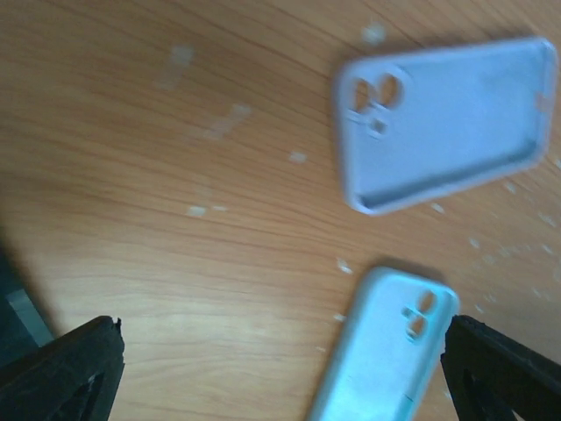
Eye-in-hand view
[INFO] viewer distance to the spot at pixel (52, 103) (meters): 0.122
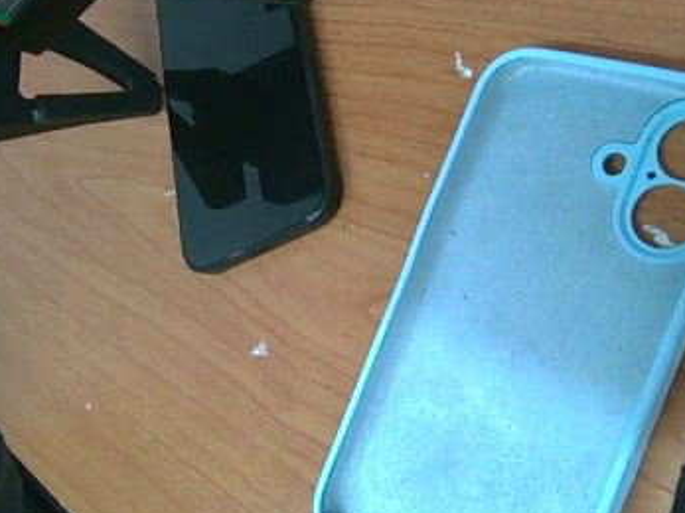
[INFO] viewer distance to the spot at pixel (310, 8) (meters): 0.278
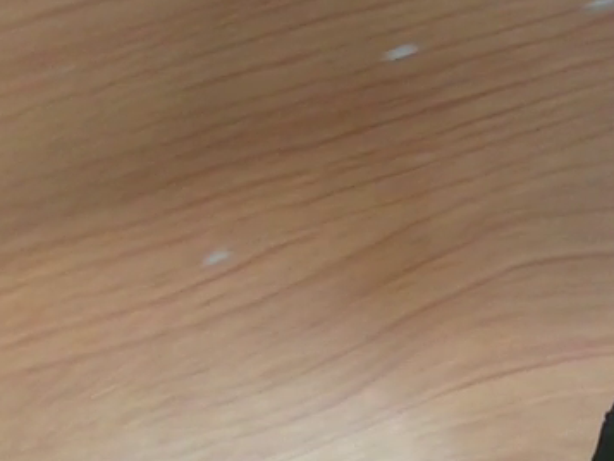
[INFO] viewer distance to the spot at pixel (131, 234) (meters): 0.151
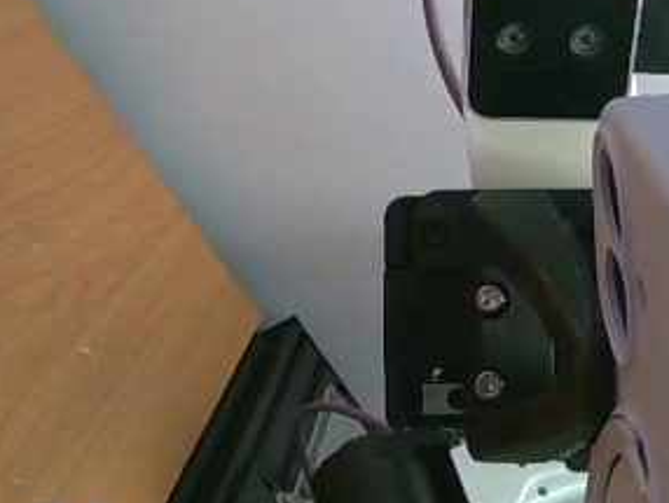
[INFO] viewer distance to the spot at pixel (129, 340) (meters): 0.590
